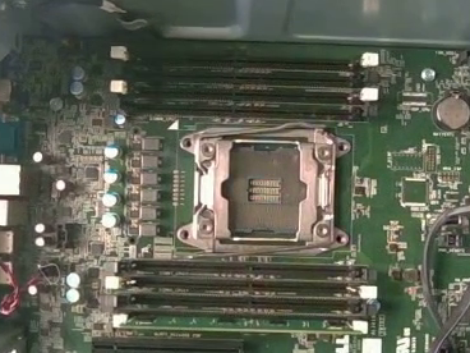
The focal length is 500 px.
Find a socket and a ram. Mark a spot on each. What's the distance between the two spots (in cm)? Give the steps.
Socket: at (265, 189), depth ~ 30.8 cm
Ram: at (244, 324), depth ~ 30.8 cm
Gap across the image ~ 8.3 cm
Depth gap = 30.8 - 30.8 = 0.0 cm
Straight-line distance = sqrt(gap across the image**2 + depth gap**2) = sqrt(8.3**2 + 0.0**2) = 8.3 cm
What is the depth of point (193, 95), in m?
0.310
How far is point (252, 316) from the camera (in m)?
0.307
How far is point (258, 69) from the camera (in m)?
0.310
